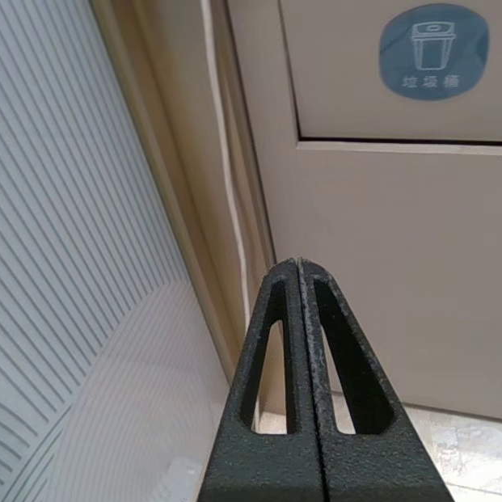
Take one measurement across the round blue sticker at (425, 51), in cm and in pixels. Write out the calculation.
Real size ≈ 9.9 cm
Edges: (379, 51), (487, 51)
Size in pixels = 487 - 379 = 108 px
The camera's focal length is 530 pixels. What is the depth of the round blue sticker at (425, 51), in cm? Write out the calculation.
Distance from the camera = focal length × real size / size in pixels = 530 × 9.9 / 108 = 48.6 cm
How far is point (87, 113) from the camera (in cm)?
45.4
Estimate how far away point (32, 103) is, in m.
0.393
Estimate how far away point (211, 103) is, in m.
0.538
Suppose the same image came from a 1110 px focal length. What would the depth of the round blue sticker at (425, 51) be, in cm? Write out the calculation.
Distance from the camera = focal length × real size / size in pixels = 1110 × 9.9 / 108 = 101.8 cm
